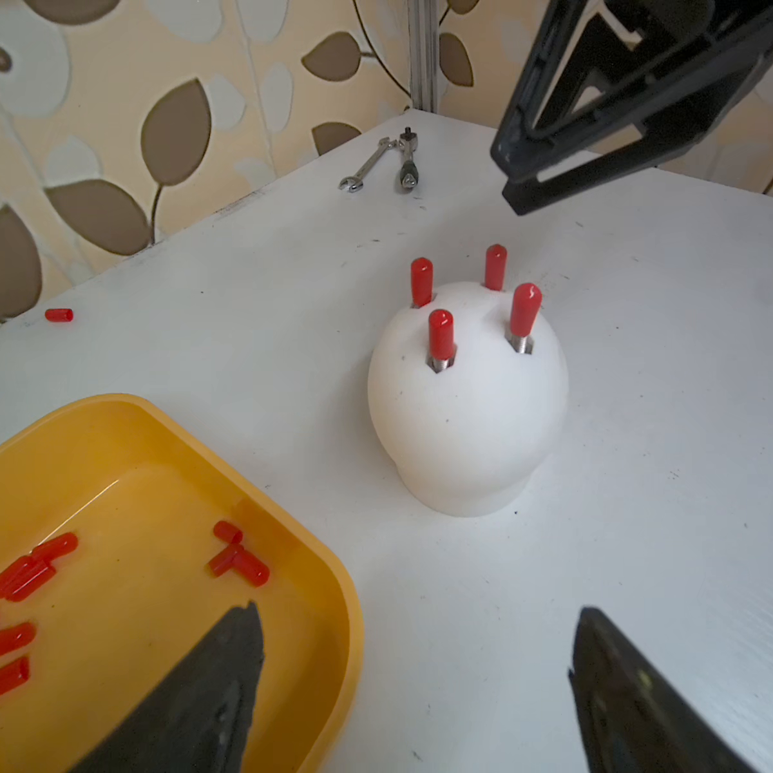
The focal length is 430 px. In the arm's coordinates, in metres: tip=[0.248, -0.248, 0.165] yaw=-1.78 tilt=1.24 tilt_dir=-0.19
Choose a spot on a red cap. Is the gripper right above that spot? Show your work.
Red cap: pixel (496, 256)
Going straight down, the gripper lands at: (432, 739)
Offset right in the picture ≈ 0.041 m
Offset up in the picture ≈ 0.175 m
Picture right, in the arm's axes = (cos(yaw), sin(yaw)) = (cos(-1.78), sin(-1.78)) = (-0.208, -0.978)
Picture up, in the arm's axes = (-sin(yaw), cos(yaw)) = (0.978, -0.208)
Move = offset right × picture right + offset up × picture up = 0.041 × (-0.208, -0.978) + 0.175 × (0.978, -0.208) = (0.163, -0.076) m
Goal = tip + move = (0.248, -0.248) + (0.163, -0.076) = (0.411, -0.324) m
Distance to move = √(0.163² + (-0.076)²) = 0.180 m
Lined up (within 0.02 m)? 0.180 ≥ 0.02, so no
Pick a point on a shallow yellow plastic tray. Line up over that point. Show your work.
Shallow yellow plastic tray: pixel (105, 473)
Going straight down, the gripper lands at: (432, 739)
Offset right in the picture ≈ -0.214 m
Offset up in the picture ≈ 0.130 m
Picture right, in the arm's axes = (cos(yaw), sin(yaw)) = (cos(-1.78), sin(-1.78)) = (-0.208, -0.978)
Picture up, in the arm's axes = (-sin(yaw), cos(yaw)) = (0.978, -0.208)
Move = offset right × picture right + offset up × picture up = -0.214 × (-0.208, -0.978) + 0.130 × (0.978, -0.208) = (0.172, 0.182) m
Goal = tip + move = (0.248, -0.248) + (0.172, 0.182) = (0.420, -0.066) m
Distance to move = √(0.172² + 0.182²) = 0.250 m
Lined up already (within 0.02 m)? 0.250 ≥ 0.02, so no
